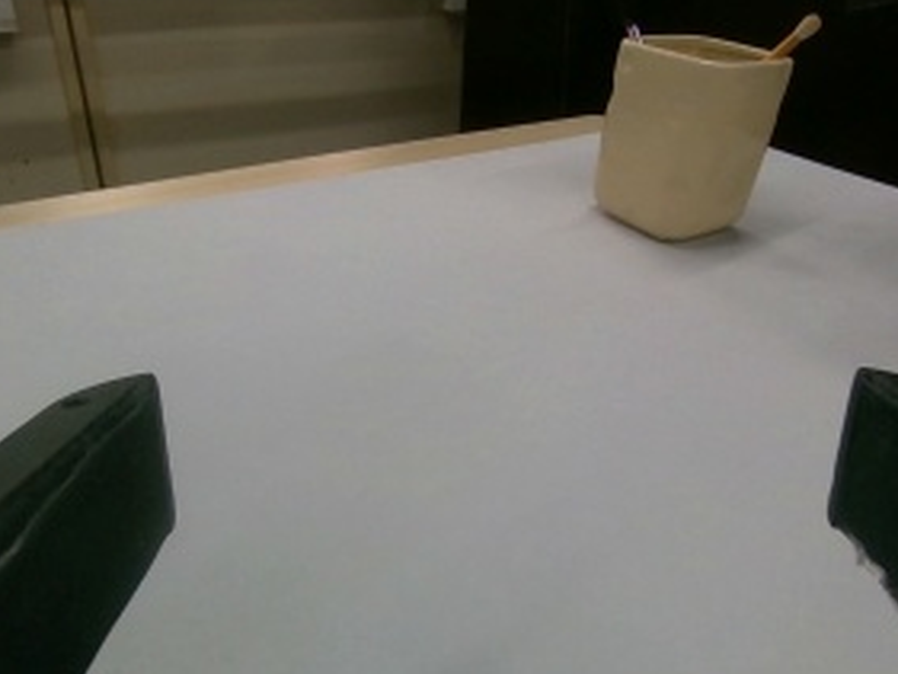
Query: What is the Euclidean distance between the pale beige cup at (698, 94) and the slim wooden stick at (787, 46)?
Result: approximately 7.3 centimeters
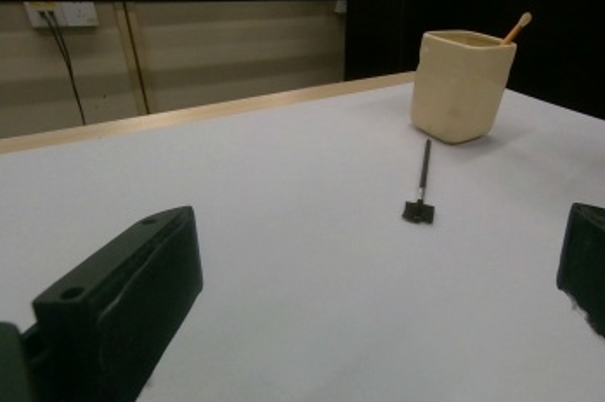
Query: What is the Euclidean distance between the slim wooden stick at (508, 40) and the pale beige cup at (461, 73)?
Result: approximately 8.2 centimeters
